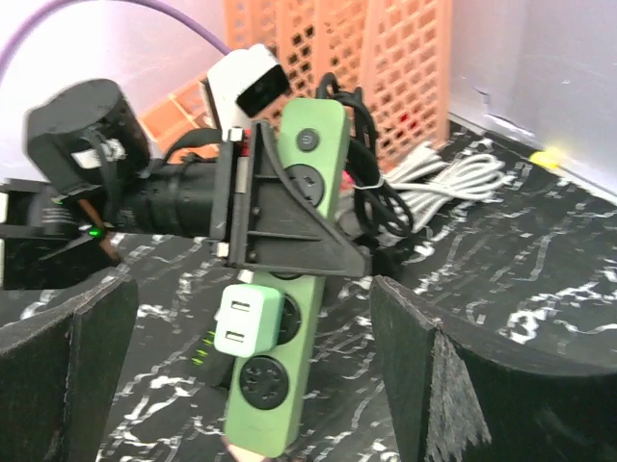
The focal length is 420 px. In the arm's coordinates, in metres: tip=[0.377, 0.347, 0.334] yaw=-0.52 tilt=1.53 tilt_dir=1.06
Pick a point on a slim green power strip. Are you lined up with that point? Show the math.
Slim green power strip: pixel (321, 130)
Where the gripper would land if lowered straight down: (371, 450)
Offset right in the image ≈ 0.024 m, after correcting for the viewing angle (in raw pixels, the point is left of the landing spot)
Offset up in the image ≈ 0.160 m
Image right, in the arm's axes = (cos(yaw), sin(yaw)) = (cos(-0.52), sin(-0.52)) = (0.868, -0.497)
Image up, in the arm's axes = (-sin(yaw), cos(yaw)) = (0.497, 0.868)
Move = offset right · image right + offset up · image up = 0.024 · (0.868, -0.497) + 0.160 · (0.497, 0.868) = (0.100, 0.127) m
Goal = tip + move = (0.377, 0.347) + (0.100, 0.127) = (0.477, 0.474) m
Distance to move = √(0.100² + 0.127²) = 0.162 m
Lined up (within 0.02 m)? 0.162 ≥ 0.02, so no
